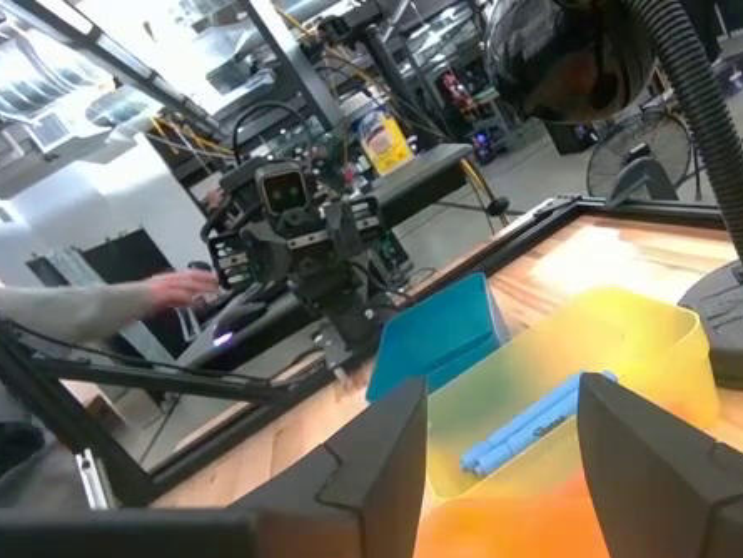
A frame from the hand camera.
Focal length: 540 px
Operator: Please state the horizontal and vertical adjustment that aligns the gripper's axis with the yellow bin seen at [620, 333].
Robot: Right: 11.8 cm and down: 11.3 cm.
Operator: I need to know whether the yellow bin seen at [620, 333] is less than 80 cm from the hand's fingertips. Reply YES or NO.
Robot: YES.
